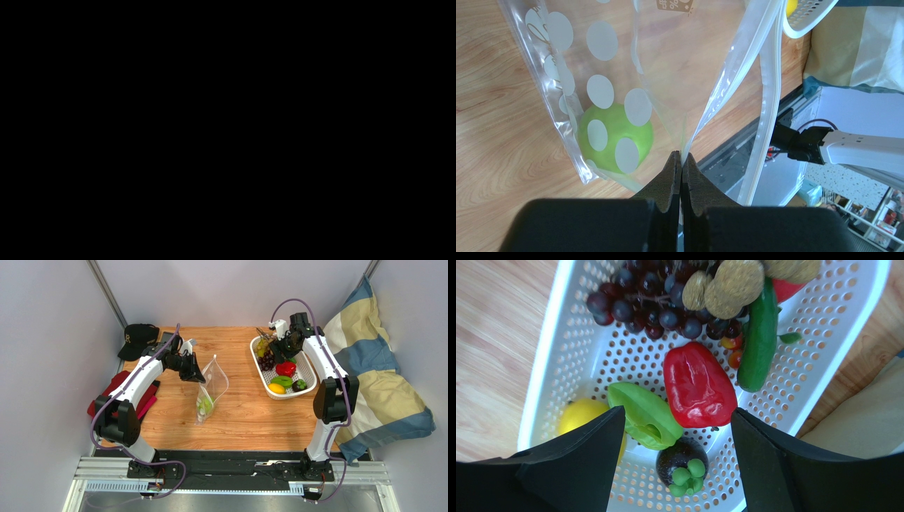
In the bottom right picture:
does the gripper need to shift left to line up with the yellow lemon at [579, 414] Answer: Yes
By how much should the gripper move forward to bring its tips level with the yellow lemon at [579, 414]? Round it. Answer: 4 centimeters
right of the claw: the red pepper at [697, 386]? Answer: Yes
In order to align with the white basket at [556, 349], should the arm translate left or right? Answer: Left
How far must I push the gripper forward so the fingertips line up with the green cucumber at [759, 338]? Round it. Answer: 8 centimeters
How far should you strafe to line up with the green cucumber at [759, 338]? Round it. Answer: Right: 7 centimeters
